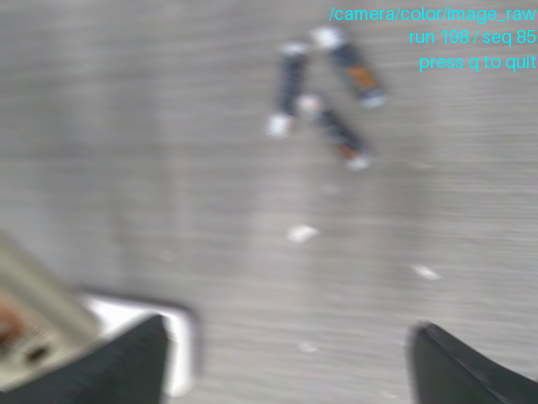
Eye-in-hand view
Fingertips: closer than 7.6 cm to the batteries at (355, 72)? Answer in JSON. {"answer": false}
